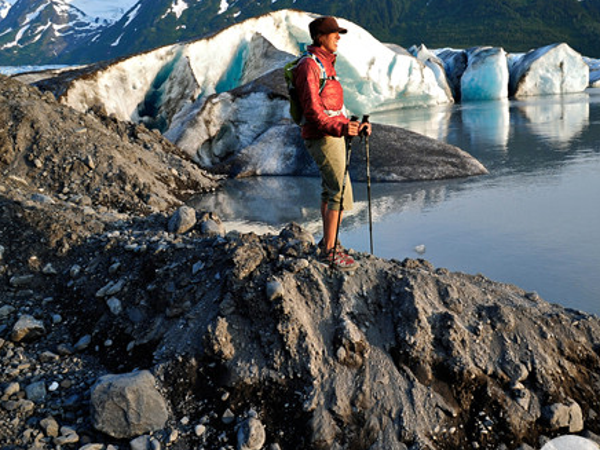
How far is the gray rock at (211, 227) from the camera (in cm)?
540.6
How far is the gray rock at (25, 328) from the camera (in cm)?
371.3
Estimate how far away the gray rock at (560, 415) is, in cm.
332.8
